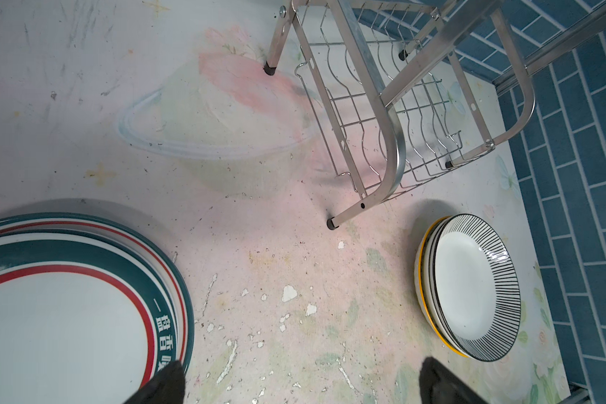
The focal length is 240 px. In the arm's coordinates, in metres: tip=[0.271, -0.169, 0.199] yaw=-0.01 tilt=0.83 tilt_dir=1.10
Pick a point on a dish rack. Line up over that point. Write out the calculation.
Dish rack: at (379, 91)
Going straight down, the gripper lands at: (227, 318)
Error right in the picture: about 0.087 m
Error up in the picture: about 0.179 m
Picture right, in the arm's axes = (cos(yaw), sin(yaw)) = (cos(-0.01), sin(-0.01)) = (1.000, -0.010)
Picture up, in the arm's axes = (-sin(yaw), cos(yaw)) = (0.010, 1.000)
Move = error right * picture right + error up * picture up = 0.087 * (1.000, -0.010) + 0.179 * (0.010, 1.000) = (0.089, 0.178) m
New position = tip + move = (0.271, -0.169) + (0.089, 0.178) = (0.360, 0.009) m
Length of the move = sqrt(0.089^2 + 0.178^2) = 0.199 m
Lined up before the move (within 0.02 m)? 0.199 >= 0.02, so no
